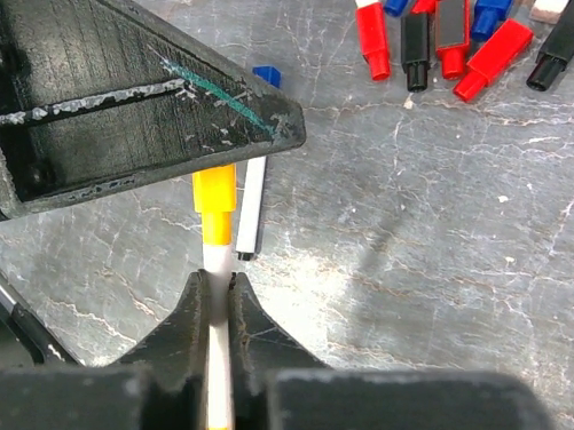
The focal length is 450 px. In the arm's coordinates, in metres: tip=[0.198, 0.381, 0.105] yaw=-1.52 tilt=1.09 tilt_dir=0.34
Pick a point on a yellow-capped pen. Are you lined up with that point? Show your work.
Yellow-capped pen: pixel (215, 184)
Where the gripper would land if it went straight down: (310, 289)
Offset right in the picture ~ 0.010 m (as if seen from straight overhead; perspective puts the point's pixel left of the landing spot)
Offset up in the picture ~ 0.030 m
Picture right, in the arm's axes = (cos(yaw), sin(yaw)) = (cos(-1.52), sin(-1.52)) = (0.051, -0.999)
Picture up, in the arm's axes = (-sin(yaw), cos(yaw)) = (0.999, 0.051)
Move = offset right * picture right + offset up * picture up = 0.010 * (0.051, -0.999) + 0.030 * (0.999, 0.051) = (0.030, -0.008) m
Goal = tip + move = (0.198, 0.381) + (0.030, -0.008) = (0.228, 0.373) m
Distance to move = sqrt(0.030**2 + (-0.008)**2) = 0.031 m
Lined up (within 0.02 m)? 0.031 >= 0.02, so no
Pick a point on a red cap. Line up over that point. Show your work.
Red cap: pixel (370, 15)
Where the gripper would land if it went straight down: (310, 289)
Offset right in the picture ~ 0.040 m
Offset up in the picture ~ 0.128 m
Picture right, in the arm's axes = (cos(yaw), sin(yaw)) = (cos(-1.52), sin(-1.52)) = (0.051, -0.999)
Picture up, in the arm's axes = (-sin(yaw), cos(yaw)) = (0.999, 0.051)
Move = offset right * picture right + offset up * picture up = 0.040 * (0.051, -0.999) + 0.128 * (0.999, 0.051) = (0.130, -0.033) m
Goal = tip + move = (0.198, 0.381) + (0.130, -0.033) = (0.328, 0.348) m
Distance to move = sqrt(0.130**2 + (-0.033)**2) = 0.134 m
Lined up to begin with (within 0.02 m)? 0.134 >= 0.02, so no
